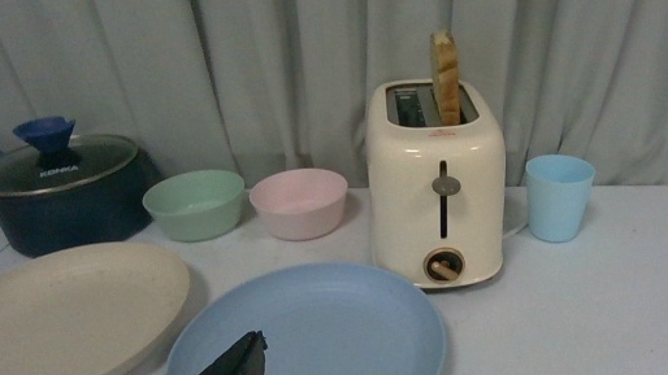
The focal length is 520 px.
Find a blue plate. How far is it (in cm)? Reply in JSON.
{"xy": [355, 336], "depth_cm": 47.0}
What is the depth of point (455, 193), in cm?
46.3
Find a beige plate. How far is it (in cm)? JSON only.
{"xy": [83, 310], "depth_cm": 50.7}
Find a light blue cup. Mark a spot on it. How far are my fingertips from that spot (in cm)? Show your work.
Where the fingertips would meet: pixel (453, 335), depth: about 10.0 cm
Light blue cup: pixel (551, 181), depth: about 55.8 cm
Ahead = object depth - fingertip depth = 55.8 - 10.0 = 45.8 cm
Right of the fingertips: about 14.2 cm
Down from the fingertips: about -6.4 cm
Straight-line distance = sqrt(ahead^2 + right^2 + down^2) = sqrt(45.8^2 + 14.2^2 + (-6.4)^2) = 48.4 cm
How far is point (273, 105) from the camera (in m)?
0.64
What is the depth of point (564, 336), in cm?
47.1
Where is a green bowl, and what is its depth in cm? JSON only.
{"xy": [194, 192], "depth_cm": 67.5}
